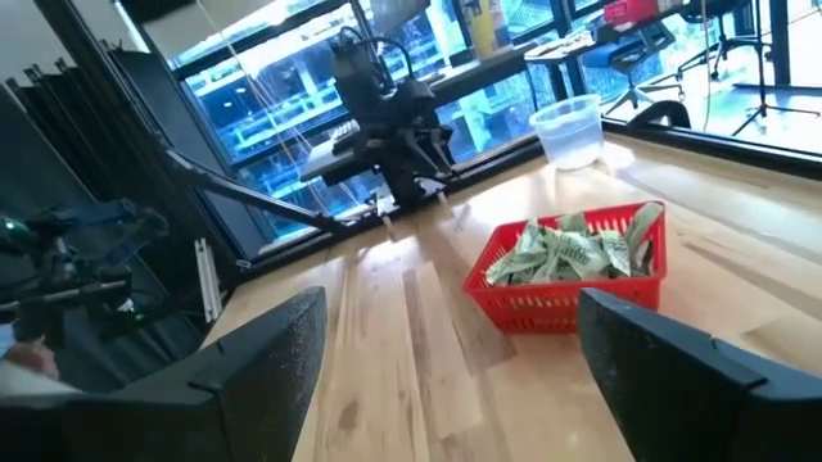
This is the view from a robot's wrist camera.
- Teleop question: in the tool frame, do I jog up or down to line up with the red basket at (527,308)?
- Down
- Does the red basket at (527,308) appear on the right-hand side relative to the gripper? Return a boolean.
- True
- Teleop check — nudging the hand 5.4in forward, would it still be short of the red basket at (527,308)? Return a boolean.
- True
